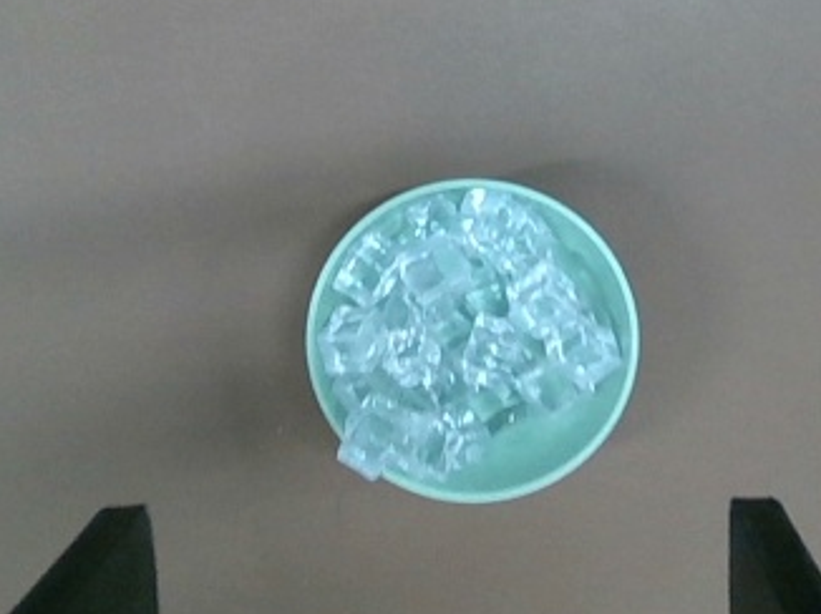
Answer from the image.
**What is the forward (approach-axis) distance from the jaw tips to the small green bowl near <537, 451>?
A) 231 mm
B) 119 mm**
A)

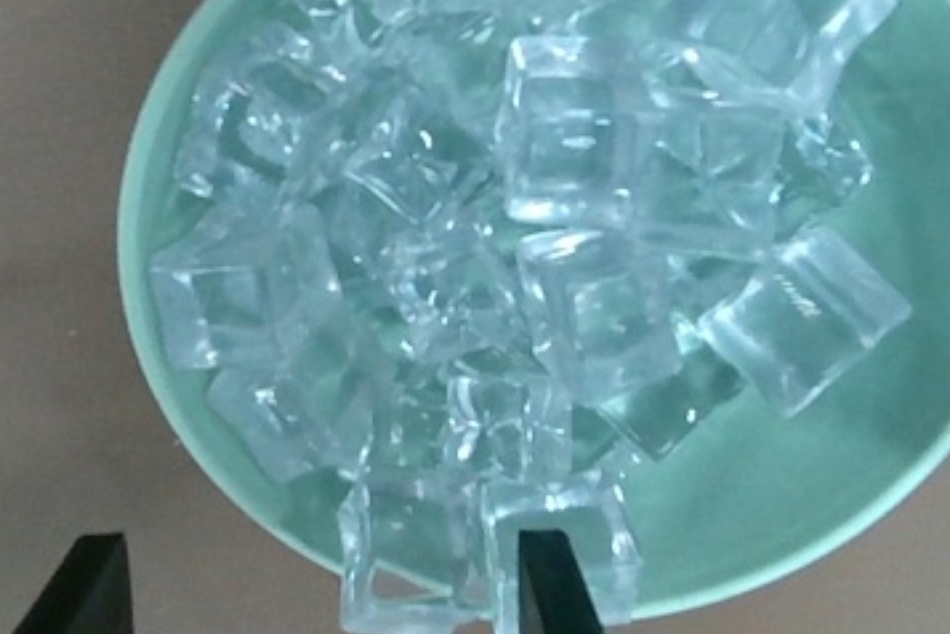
**What is the forward (approach-axis) distance from the jaw tips to the ice near <804, 318>, in mm?**
7 mm.

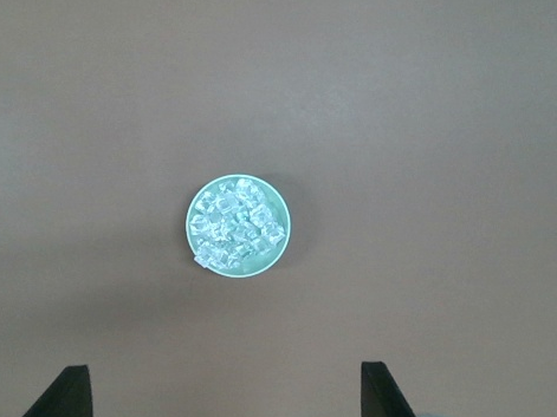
**What is the forward (approach-axis) distance from the jaw tips to the small green bowl near <256, 265>?
A) 1453 mm
B) 431 mm
C) 2667 mm
D) 791 mm**
B)

